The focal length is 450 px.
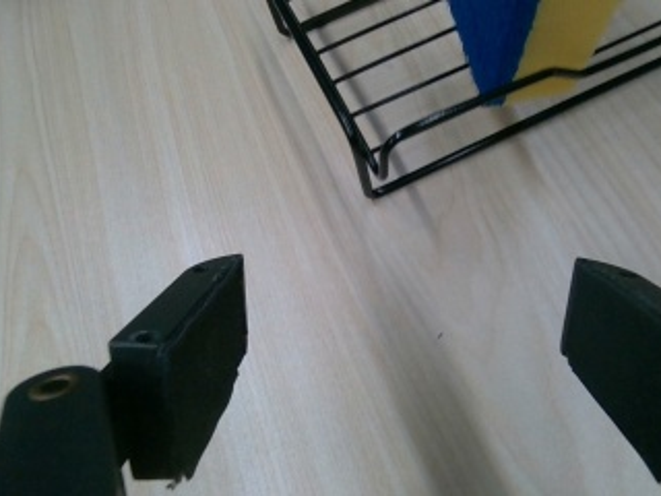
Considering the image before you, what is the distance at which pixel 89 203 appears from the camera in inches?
8.64

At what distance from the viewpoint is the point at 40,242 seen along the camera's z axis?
0.709ft

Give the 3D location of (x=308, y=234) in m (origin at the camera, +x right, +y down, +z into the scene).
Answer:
(-0.009, -0.006, 0.190)

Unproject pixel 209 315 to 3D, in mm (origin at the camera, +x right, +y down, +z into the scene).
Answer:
(-21, 12, 79)

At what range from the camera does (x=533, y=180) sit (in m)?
0.180

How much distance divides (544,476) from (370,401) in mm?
61

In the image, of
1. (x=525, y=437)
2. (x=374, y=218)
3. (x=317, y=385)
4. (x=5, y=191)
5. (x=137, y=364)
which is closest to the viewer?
(x=137, y=364)

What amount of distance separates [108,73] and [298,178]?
13.3 cm

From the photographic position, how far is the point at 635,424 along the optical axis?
2.89 inches

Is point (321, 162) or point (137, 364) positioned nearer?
point (137, 364)

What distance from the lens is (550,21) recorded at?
0.403ft

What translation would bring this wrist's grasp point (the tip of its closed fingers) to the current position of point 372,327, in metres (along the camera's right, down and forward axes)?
(0.000, 0.024, 0.059)

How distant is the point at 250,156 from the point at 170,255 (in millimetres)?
57

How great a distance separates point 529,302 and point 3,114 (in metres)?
0.282

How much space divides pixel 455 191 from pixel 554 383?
83 millimetres

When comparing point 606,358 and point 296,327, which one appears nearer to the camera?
point 606,358

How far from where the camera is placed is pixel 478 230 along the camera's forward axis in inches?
6.96

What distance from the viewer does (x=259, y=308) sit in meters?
0.182

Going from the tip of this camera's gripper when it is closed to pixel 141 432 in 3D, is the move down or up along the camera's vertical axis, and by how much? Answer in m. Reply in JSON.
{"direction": "down", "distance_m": 0.021}

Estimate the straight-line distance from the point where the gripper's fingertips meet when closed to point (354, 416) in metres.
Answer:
0.073

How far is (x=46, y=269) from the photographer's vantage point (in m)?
0.210

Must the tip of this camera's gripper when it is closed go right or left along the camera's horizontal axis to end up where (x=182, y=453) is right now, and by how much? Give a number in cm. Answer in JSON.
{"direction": "left", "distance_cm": 3.9}

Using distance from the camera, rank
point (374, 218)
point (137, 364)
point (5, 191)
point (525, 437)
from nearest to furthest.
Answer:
point (137, 364) < point (525, 437) < point (374, 218) < point (5, 191)

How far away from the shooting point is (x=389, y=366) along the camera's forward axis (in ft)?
0.537

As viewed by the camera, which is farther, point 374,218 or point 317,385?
point 374,218

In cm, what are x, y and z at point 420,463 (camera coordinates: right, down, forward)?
(3.1, 7.3, 15.0)

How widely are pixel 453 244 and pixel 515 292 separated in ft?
0.097
